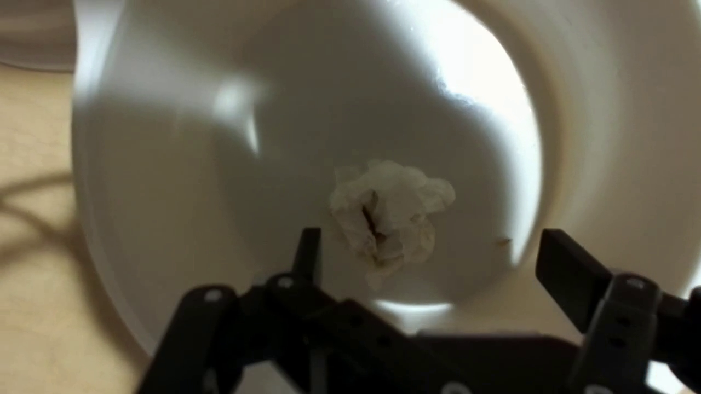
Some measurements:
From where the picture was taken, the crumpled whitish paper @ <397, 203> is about 0.173 meters away.
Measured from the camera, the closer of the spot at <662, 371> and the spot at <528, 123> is the spot at <662, 371>.
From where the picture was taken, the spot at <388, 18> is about 0.194 meters away.
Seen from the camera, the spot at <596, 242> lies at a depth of 0.188 meters.
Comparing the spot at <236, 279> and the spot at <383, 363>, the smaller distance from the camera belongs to the spot at <383, 363>.
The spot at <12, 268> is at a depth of 0.219 meters.
